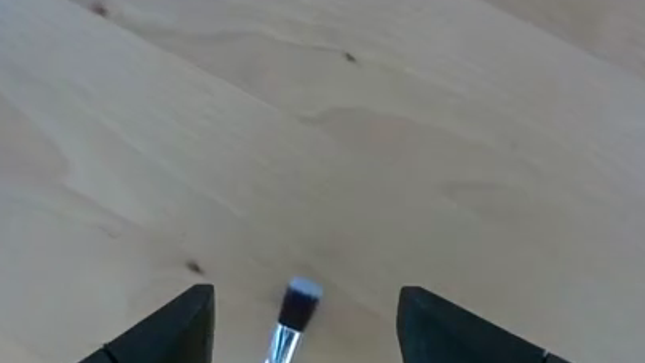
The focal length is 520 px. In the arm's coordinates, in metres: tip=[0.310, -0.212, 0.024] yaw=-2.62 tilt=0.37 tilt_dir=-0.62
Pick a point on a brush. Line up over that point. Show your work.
Brush: at (304, 293)
Spot straight below the gripper: (312, 287)
Offset right in the picture: about -0.003 m
Offset up in the picture: about -0.001 m
Picture right, in the arm's axes = (cos(yaw), sin(yaw)) = (cos(-2.62), sin(-2.62)) = (-0.867, -0.498)
Picture up, in the arm's axes = (-sin(yaw), cos(yaw)) = (0.498, -0.867)
Move = offset right * picture right + offset up * picture up = -0.003 * (-0.867, -0.498) + (-0.001) * (0.498, -0.867) = (0.002, 0.002) m
Target = tip + move = (0.310, -0.212) + (0.002, 0.002) = (0.312, -0.210) m
Distance to move = sqrt(0.002^2 + 0.002^2) = 0.003 m
Already lined up (within 0.02 m)? 0.003 < 0.02, so yes
